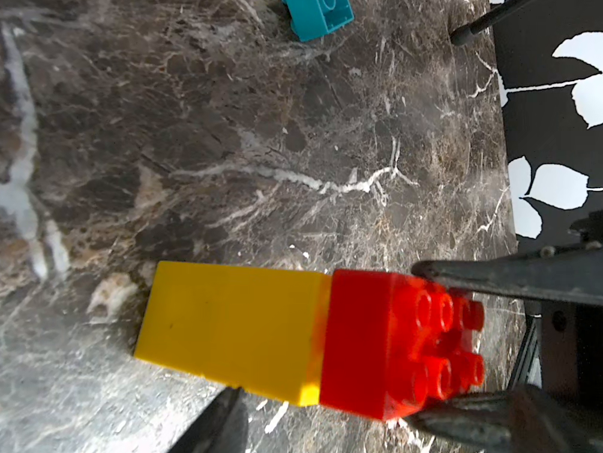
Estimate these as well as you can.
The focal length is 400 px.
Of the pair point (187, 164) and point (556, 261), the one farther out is point (187, 164).
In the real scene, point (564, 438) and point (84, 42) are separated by 16.9 centimetres, point to point.
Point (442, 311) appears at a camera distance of 11.3 centimetres.
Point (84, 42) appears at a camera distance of 14.4 centimetres.
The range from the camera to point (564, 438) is 7.1 centimetres.
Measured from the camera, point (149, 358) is 15.4 centimetres away.
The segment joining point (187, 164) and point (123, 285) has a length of 4.8 centimetres.
